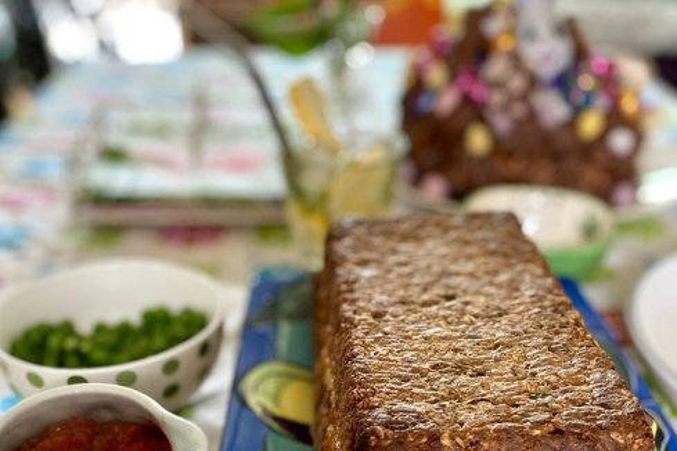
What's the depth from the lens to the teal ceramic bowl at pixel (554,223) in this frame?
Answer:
100.9 centimeters
